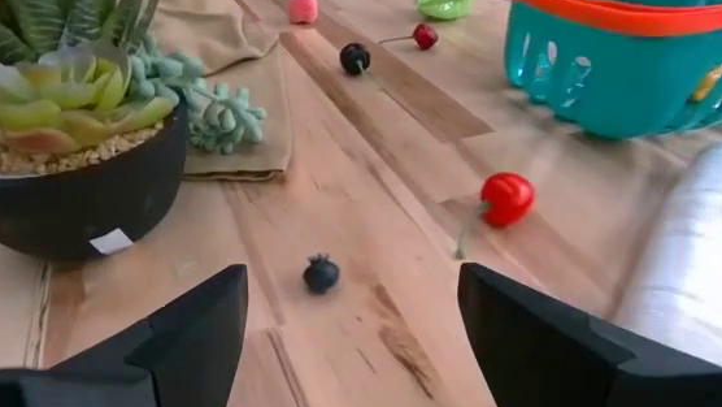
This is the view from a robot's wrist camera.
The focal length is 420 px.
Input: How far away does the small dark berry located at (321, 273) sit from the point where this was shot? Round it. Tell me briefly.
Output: Roughly 0.17 meters.
